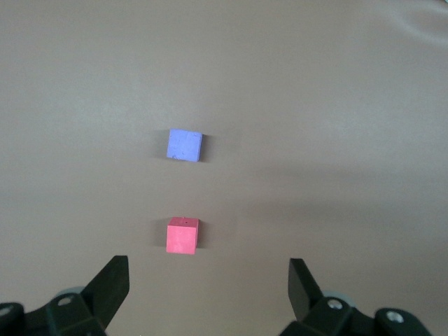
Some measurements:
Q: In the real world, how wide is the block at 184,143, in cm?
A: 6 centimetres.
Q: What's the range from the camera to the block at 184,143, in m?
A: 0.54 metres.
